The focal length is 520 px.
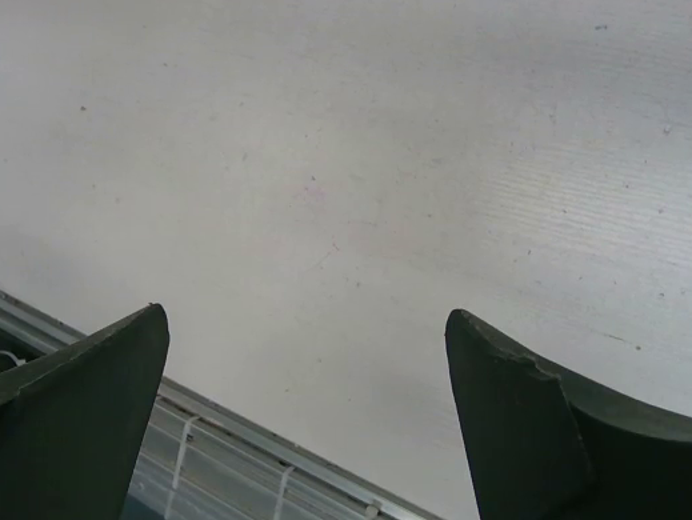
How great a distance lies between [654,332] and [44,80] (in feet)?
1.930

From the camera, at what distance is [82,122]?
1.658 feet

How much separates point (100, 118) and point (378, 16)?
28.5 centimetres

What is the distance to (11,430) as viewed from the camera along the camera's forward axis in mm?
75

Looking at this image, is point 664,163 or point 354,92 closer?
point 664,163

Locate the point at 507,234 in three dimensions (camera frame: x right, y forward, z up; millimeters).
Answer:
(107, 352, 17)

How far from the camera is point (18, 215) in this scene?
1.762 feet

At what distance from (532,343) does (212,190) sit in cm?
28.0

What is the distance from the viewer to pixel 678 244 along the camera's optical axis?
315 millimetres

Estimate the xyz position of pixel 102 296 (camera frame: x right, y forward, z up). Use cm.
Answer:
(-23.3, 48.7, -3.5)

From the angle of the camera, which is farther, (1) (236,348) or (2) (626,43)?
(1) (236,348)

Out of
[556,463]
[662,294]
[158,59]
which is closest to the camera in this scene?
[556,463]

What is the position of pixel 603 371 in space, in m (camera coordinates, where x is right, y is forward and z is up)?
(0.159, 0.327, -0.069)

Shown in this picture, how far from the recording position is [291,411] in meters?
0.408

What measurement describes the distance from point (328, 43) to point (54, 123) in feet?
1.012

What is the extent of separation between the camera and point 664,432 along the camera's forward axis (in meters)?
0.066

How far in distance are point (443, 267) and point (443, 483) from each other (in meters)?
0.150

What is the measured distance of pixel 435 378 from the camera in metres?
0.366

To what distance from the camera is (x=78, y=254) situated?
501 millimetres

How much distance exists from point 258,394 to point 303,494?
8.5cm

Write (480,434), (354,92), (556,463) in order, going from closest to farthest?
(556,463) < (480,434) < (354,92)

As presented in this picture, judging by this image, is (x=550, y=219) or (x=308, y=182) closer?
(x=550, y=219)

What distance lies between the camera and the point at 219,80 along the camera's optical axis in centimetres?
44.4
